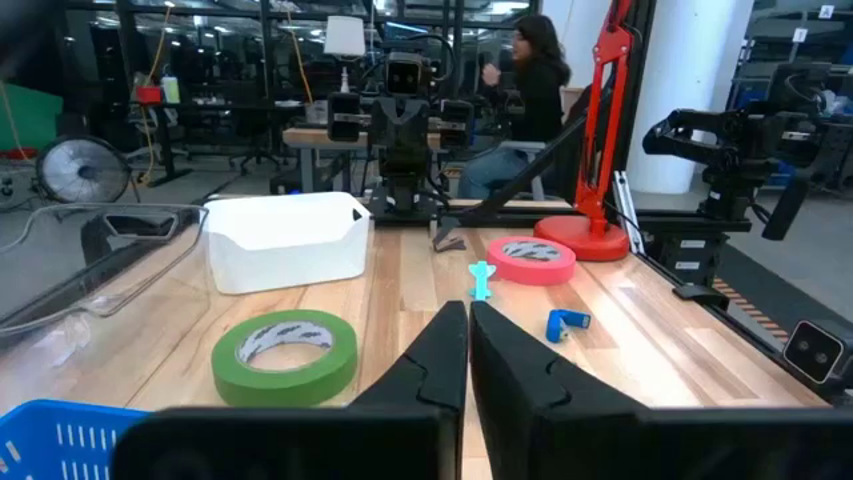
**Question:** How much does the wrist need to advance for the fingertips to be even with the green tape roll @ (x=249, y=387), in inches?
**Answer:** 6.6 in forward.

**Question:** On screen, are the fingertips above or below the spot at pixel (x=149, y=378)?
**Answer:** The fingertips appear above the spot at pixel (x=149, y=378) in the image.

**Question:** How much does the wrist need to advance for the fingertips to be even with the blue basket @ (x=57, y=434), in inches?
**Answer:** 3.9 in forward.

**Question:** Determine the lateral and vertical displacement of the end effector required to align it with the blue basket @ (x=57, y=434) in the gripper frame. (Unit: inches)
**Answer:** You'd move 8.9 in left and 5.2 in down.

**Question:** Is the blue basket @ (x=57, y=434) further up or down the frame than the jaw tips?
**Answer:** In the frame, the blue basket @ (x=57, y=434) appears further down.

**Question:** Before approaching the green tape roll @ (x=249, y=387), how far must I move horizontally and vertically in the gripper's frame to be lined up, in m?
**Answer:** Move 0.144 m left and 0.154 m down.

